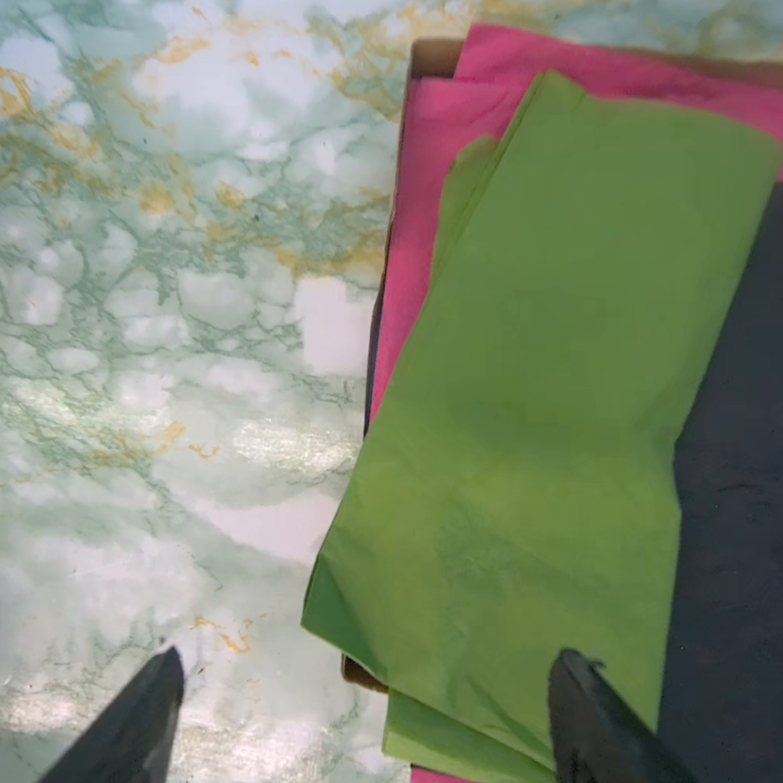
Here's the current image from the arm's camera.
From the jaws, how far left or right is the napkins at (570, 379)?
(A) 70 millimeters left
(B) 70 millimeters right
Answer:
B
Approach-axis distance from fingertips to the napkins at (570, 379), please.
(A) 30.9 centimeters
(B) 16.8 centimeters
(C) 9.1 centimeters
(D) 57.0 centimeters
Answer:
C
